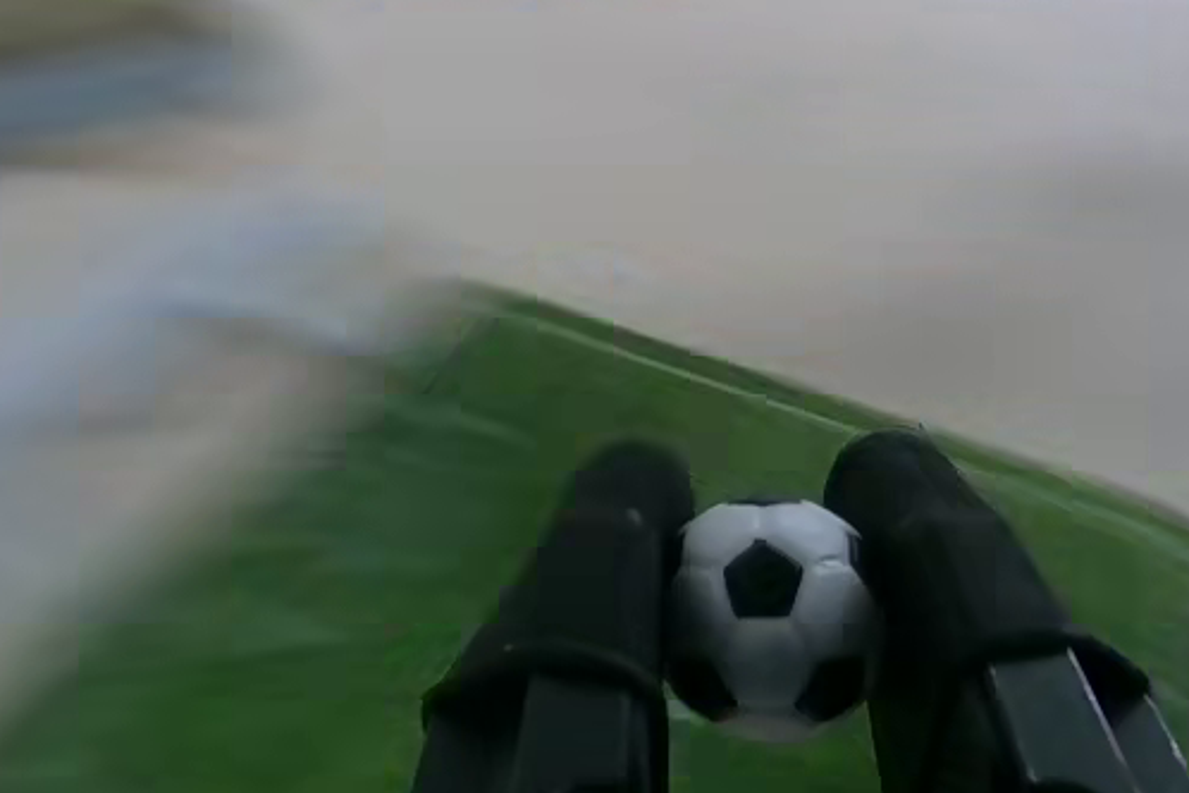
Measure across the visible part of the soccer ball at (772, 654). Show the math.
Actual size: about 2.1 cm
Edges: (772, 502), (772, 741)
Apparent size = 741 - 502 = 239 px
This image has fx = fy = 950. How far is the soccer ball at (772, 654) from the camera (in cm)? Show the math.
Distance = focal length * actual size / apparent size = 950 * 2.1 / 239 = 8.3 cm
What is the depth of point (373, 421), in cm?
25.7
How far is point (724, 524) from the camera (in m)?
0.084
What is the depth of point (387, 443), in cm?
25.2
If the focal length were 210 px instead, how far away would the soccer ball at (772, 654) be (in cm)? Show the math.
Distance = focal length * actual size / apparent size = 210 * 2.1 / 239 = 1.8 cm
